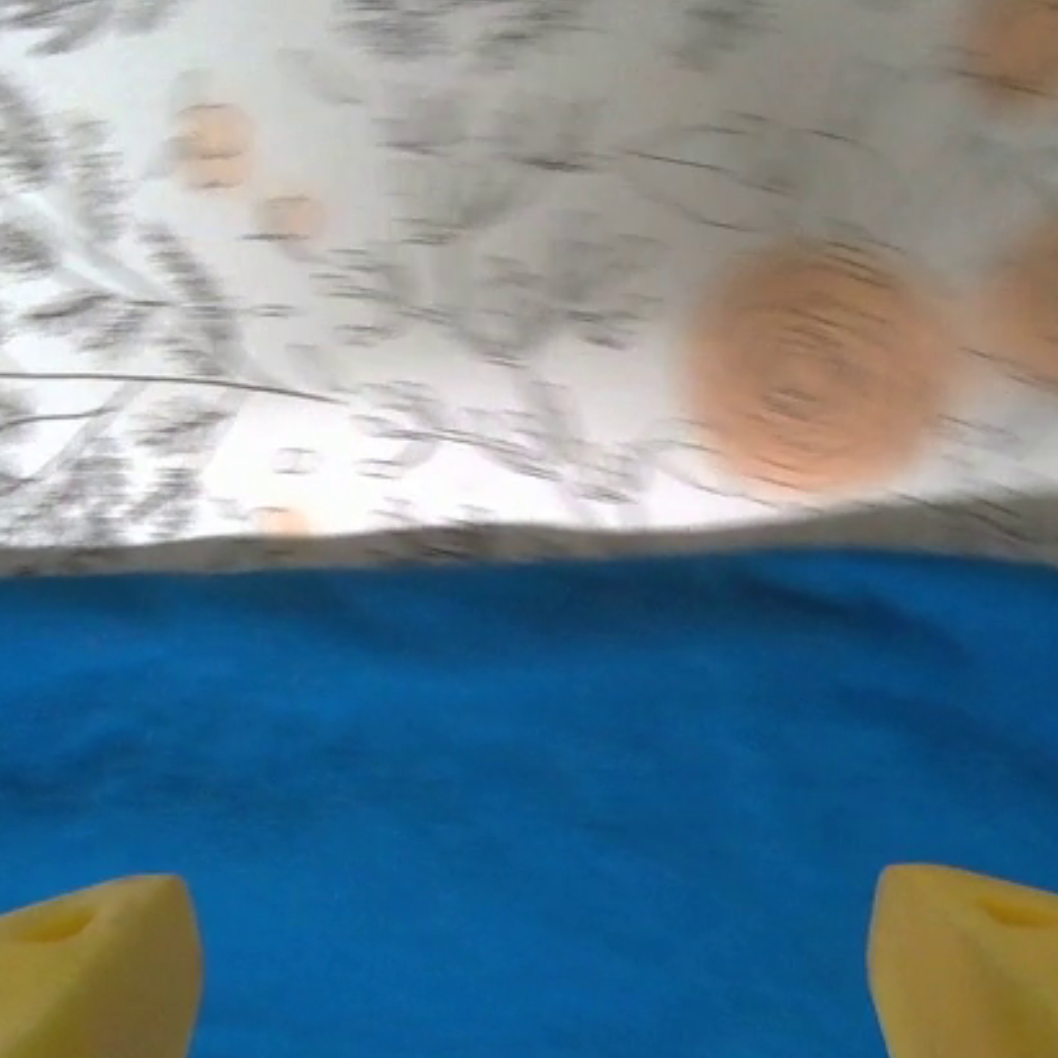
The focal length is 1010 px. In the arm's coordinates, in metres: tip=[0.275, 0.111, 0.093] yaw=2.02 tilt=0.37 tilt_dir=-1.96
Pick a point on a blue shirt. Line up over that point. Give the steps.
Blue shirt: at (516, 794)
Spot straight below the gripper: (644, 673)
Error right in the picture ≈ -0.023 m
Error up in the picture ≈ -0.022 m
Picture right, in the arm's axes = (cos(yaw), sin(yaw)) = (cos(2.02), sin(2.02)) = (-0.434, 0.901)
Picture up, in the arm's axes = (-sin(yaw), cos(yaw)) = (-0.901, -0.434)
Move = error right × picture right + error up × picture up = -0.023 × (-0.434, 0.901) + (-0.022) × (-0.901, -0.434) = (0.030, -0.011) m
Goal = tip + move = (0.275, 0.111) + (0.030, -0.011) = (0.305, 0.100) m
Length of the move = √(0.030² + (-0.011)²) = 0.032 m
Lined up already (within 0.02 m)? 0.032 ≥ 0.02, so no
